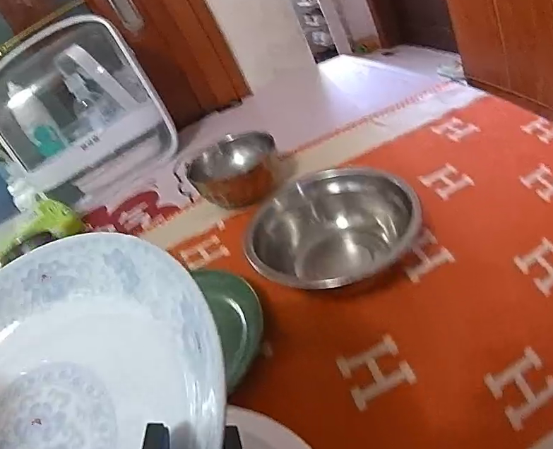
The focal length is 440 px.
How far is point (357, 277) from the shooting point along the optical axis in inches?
11.62

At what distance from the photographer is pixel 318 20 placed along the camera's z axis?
3.144m

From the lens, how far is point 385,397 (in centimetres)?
26.6

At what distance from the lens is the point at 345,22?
321.1 cm

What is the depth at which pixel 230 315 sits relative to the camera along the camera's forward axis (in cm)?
35.8

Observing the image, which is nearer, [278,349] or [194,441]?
[194,441]

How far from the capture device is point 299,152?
1.876ft

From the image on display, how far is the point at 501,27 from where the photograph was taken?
1.728m

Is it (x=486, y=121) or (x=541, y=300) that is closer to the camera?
(x=541, y=300)

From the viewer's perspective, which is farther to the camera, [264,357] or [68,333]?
[264,357]

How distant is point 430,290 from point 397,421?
0.115 meters

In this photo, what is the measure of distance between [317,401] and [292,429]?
1.05 inches

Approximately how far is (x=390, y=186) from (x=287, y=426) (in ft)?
0.726

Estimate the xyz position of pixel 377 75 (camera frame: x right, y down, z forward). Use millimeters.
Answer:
(183, -266, 719)

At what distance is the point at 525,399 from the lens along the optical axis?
0.230 meters

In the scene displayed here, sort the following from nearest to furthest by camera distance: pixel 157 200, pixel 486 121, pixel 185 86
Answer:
pixel 486 121
pixel 157 200
pixel 185 86

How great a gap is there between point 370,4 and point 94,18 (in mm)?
3013

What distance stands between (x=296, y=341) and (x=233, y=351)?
5.2cm

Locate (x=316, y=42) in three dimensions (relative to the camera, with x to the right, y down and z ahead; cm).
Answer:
(37.4, -150.4, 332.0)

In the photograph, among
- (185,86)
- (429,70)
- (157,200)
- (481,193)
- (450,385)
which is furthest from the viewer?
(429,70)

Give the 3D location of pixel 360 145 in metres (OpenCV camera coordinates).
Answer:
(0.108, -0.103, 0.540)

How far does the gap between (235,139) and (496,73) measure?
1980mm

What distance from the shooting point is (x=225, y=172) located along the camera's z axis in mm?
524
